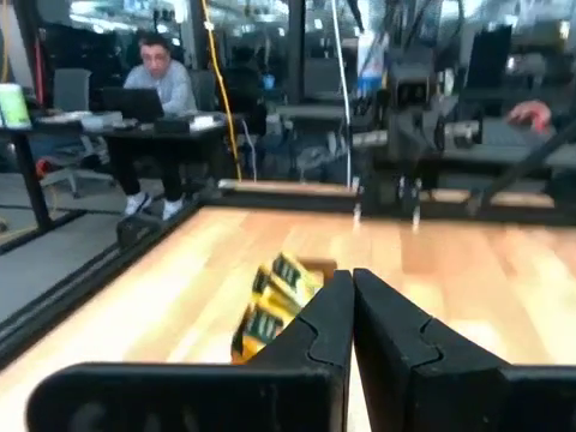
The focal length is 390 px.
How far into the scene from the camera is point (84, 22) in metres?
3.55

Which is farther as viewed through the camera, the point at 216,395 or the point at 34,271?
the point at 34,271

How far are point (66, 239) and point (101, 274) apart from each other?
2.58m

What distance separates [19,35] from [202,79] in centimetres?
172.2

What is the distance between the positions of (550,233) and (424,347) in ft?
2.38

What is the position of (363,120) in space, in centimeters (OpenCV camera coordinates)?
(10.4, -13.1, 52.8)

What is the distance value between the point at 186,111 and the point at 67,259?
3.927 feet

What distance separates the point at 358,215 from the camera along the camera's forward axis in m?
0.72

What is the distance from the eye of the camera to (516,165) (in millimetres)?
641

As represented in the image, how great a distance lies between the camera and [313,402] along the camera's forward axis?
35 millimetres

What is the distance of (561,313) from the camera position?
430mm

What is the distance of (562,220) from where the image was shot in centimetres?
65.7

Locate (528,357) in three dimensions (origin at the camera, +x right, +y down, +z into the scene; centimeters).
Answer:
(24.0, 14.1, 36.6)

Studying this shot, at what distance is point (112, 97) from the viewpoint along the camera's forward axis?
237.8 centimetres

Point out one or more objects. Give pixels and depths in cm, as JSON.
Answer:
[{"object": "desk", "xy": [77, 127], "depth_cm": 223.6}]

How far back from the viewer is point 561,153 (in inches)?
33.76

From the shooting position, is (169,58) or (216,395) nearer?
(216,395)
